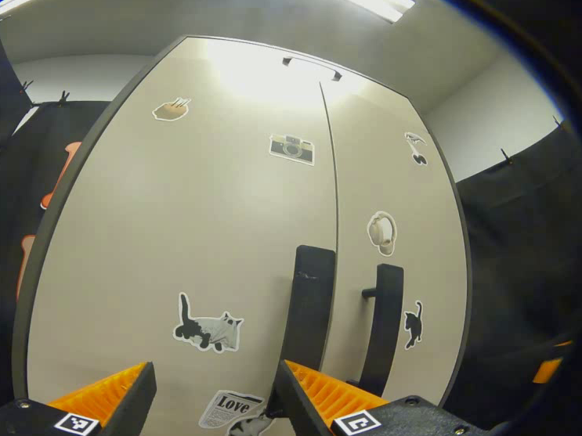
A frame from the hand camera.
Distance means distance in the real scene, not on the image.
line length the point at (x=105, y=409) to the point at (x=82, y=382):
0.11 m.
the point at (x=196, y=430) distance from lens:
0.12 m.
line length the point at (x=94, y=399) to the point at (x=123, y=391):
0.02 m.
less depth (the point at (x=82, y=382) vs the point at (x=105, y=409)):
The point at (x=105, y=409).
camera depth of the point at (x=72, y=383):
0.10 m.
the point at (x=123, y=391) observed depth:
0.07 m.
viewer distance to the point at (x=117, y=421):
0.05 m.
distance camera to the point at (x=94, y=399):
0.06 m.
